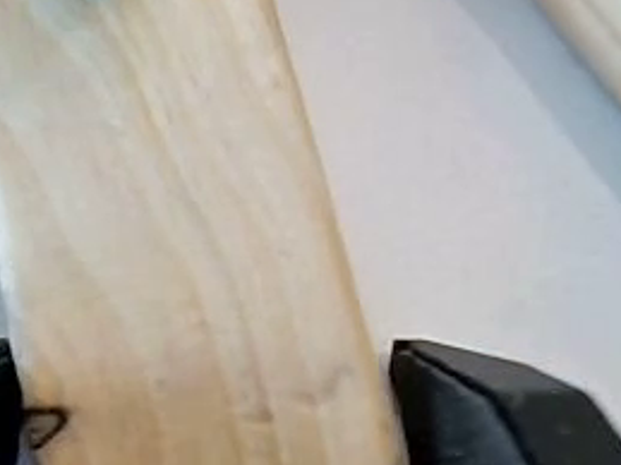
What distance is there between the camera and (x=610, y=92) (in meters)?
0.131

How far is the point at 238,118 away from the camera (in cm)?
9.5

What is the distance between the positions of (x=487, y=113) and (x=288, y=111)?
4.4cm

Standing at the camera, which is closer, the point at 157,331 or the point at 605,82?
the point at 157,331

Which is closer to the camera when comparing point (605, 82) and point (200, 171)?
point (200, 171)

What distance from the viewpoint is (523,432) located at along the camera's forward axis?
7.0 cm

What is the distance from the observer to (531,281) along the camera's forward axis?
0.118m

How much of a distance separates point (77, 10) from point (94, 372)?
4.9 cm

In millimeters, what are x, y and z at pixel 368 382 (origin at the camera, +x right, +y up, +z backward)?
(7, -18, -87)

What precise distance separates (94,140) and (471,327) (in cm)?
6.3

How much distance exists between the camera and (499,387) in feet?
0.253

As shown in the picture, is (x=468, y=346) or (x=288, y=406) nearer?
(x=288, y=406)

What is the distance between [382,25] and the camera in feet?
0.430

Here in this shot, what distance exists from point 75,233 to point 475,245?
63mm

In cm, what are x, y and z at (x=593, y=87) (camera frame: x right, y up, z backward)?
(4.6, 2.3, -13.2)

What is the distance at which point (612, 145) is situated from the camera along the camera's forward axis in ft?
0.422

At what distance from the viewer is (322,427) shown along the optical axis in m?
0.082

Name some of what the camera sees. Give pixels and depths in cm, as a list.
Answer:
- thin strip (142, 164): 9.1 cm
